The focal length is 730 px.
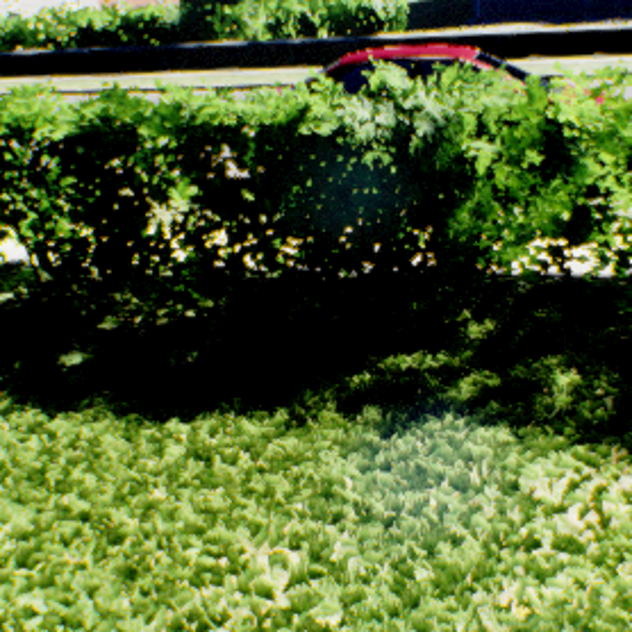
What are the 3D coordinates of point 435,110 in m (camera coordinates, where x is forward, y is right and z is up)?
(5.03, 0.86, 1.44)

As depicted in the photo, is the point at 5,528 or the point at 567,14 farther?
the point at 567,14

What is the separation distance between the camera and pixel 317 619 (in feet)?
10.7

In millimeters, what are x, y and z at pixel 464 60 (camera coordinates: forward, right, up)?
(8328, 1773, 2983)

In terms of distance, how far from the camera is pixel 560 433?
4.25 m

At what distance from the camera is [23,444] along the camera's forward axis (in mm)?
4837

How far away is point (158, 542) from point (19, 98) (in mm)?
4615

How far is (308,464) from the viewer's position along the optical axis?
13.8ft

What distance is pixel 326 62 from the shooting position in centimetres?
2118

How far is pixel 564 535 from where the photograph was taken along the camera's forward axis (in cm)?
346

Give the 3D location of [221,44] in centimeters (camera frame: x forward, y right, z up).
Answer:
(2185, -266, 804)

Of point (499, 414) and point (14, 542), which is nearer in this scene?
point (14, 542)

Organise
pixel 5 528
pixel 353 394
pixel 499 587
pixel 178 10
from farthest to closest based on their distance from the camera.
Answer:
pixel 178 10
pixel 353 394
pixel 5 528
pixel 499 587

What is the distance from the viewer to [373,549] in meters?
3.51

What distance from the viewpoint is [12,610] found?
3488 millimetres

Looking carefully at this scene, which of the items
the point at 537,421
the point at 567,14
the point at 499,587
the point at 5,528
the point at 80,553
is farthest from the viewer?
the point at 567,14

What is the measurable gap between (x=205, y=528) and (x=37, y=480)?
3.82 ft

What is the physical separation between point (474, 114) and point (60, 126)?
3.25m

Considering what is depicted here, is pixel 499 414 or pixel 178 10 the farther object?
pixel 178 10

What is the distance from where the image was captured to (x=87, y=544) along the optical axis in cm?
382

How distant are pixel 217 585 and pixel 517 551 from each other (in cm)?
145

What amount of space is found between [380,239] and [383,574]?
8.98 feet

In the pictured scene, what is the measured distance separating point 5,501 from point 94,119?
302cm
